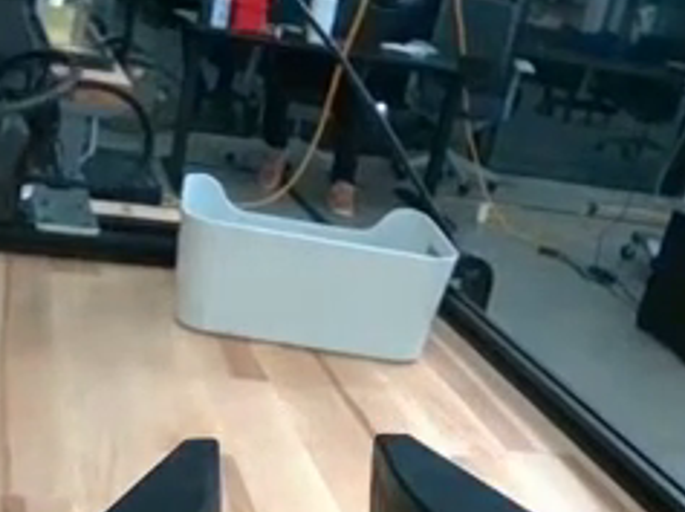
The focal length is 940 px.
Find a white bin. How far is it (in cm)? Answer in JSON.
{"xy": [299, 282], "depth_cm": 63.6}
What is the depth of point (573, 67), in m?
4.560
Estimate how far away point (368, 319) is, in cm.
64.9
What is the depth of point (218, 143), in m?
4.861
